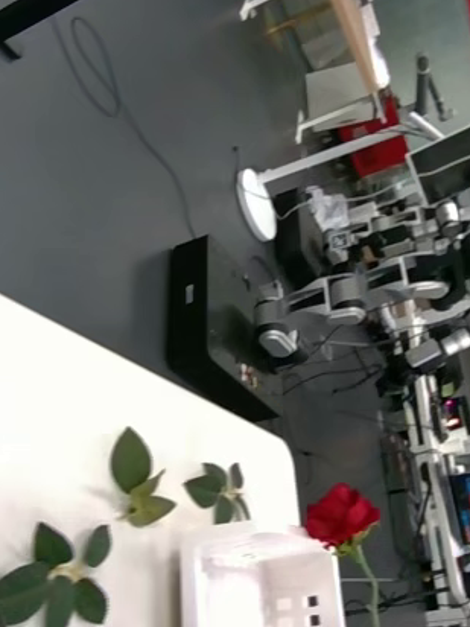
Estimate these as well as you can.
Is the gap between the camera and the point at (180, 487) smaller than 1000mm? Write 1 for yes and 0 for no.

1

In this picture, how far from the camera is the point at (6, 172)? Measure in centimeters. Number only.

179.7

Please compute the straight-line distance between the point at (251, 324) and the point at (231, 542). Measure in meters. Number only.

1.963

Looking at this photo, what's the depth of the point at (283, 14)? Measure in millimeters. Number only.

5786

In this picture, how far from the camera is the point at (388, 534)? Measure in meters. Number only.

4.337

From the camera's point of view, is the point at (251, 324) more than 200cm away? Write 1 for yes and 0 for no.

1

